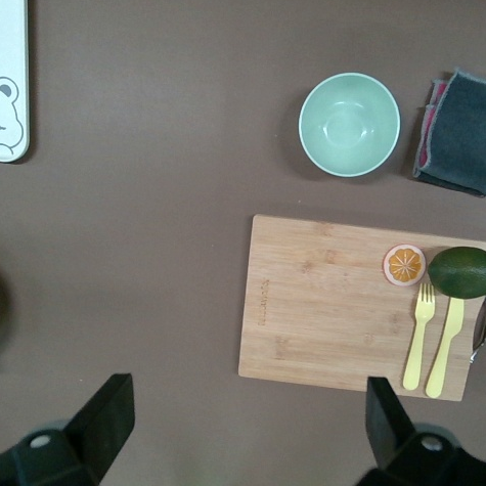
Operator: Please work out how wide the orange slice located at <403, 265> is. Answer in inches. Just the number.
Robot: 2.2
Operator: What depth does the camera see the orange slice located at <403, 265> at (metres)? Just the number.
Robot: 0.534
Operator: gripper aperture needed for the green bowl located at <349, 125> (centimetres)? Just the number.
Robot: 12.0
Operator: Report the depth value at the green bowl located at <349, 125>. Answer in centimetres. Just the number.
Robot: 50.8
